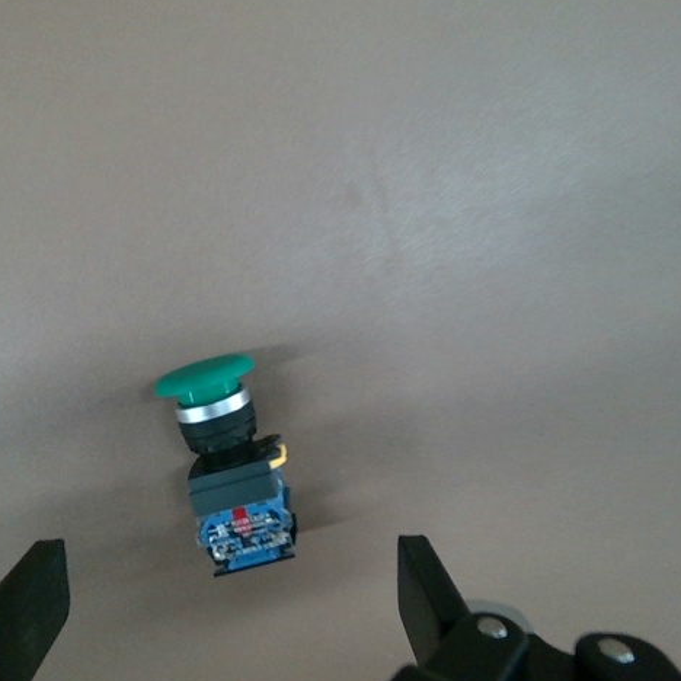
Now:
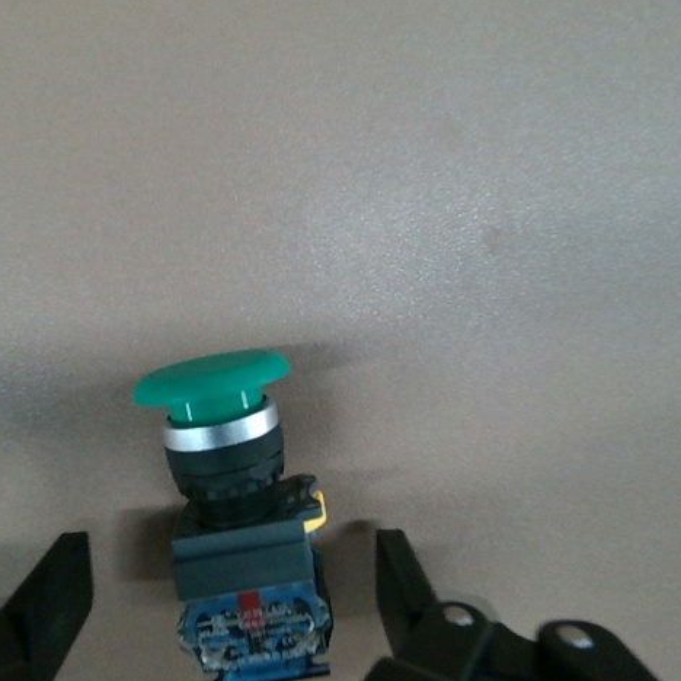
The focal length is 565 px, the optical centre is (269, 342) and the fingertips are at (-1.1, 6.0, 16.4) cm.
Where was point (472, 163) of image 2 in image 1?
[368, 216]
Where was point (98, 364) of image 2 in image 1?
[128, 372]
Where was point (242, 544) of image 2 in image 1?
[232, 479]
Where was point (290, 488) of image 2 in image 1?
[263, 443]
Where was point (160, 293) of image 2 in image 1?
[165, 321]
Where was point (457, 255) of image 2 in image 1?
[364, 278]
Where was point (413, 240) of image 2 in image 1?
[333, 271]
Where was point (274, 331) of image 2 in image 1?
[245, 339]
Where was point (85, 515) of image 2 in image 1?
[128, 473]
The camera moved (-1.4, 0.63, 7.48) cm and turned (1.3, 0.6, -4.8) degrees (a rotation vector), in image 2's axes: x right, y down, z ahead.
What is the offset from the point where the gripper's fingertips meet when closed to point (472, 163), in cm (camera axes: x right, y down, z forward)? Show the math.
Same point in image 1: (368, 216)
Lens distortion: small
With the camera's turn undone = (368, 216) rotated by (-1.3, -0.6, 4.8) degrees = (371, 238)
Disparity in x = 371 − 472 = -101 px
Pixels from centre = 371 − 269 = 102 px
Depth = (focal length × move right − pixels from centre × move ahead) / disparity = (565 × (-1.4) − 102 × 7.48) / (-101) = (-791 − 762.96) / (-101) = -1553.96 / (-101) = 15.4 cm
Right of the camera = (x − centre x) × depth / focal length = (472 − 269) × 15.4 / 565 = 5.5 cm
Down from the camera = (y − centre y) × depth / focal length = (163 − 342) × 15.4 / 565 = -4.9 cm
Offset = (right, down, depth) − fingertips = (5.5, -4.9, 15.4) − (-1.1, 6.0, 16.4) = (6.6, -10.9, -1.0) cm
Would the fingertips close on that exact spot? no
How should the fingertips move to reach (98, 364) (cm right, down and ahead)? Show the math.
Same point in image 1: (128, 372)
Lens distortion: small
With the camera's turn undone = (128, 372) rotated by (-1.3, -0.6, 4.8) degrees = (119, 373)
Disparity in x = 119 − 98 = 21 px
Pixels from centre = 119 − 269 = -150 px
Depth = (focal length × move right − pixels from centre × move ahead) / disparity = (565 × (-1.4) − (-150) × 7.48) / 21 = (-791 − (-1122)) / 21 = 331 / 21 = 15.8 cm
Right of the camera = (x − centre x) × depth / focal length = (98 − 269) × 15.8 / 565 = -4.8 cm
Down from the camera = (y − centre y) × depth / focal length = (364 − 342) × 15.8 / 565 = 0.6 cm
Offset = (right, down, depth) − fingertips = (-4.8, 0.6, 15.8) − (-1.1, 6.0, 16.4) = (-3.7, -5.4, -0.6) cm
Would the fingertips close on that exact spot? no
